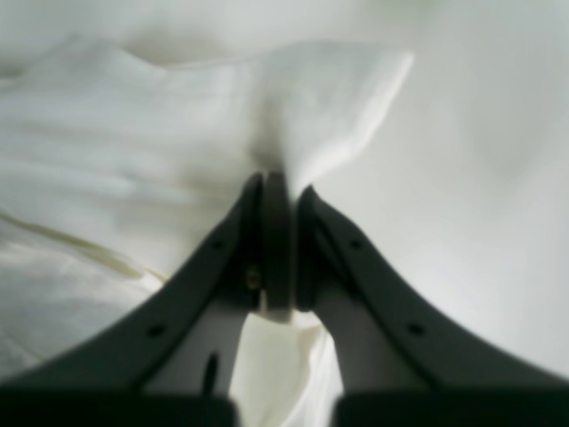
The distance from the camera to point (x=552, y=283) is 0.219 m.
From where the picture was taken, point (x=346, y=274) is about 0.076 m away.
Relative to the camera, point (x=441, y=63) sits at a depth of 0.221 m.
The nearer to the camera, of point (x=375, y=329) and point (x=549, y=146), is point (x=375, y=329).
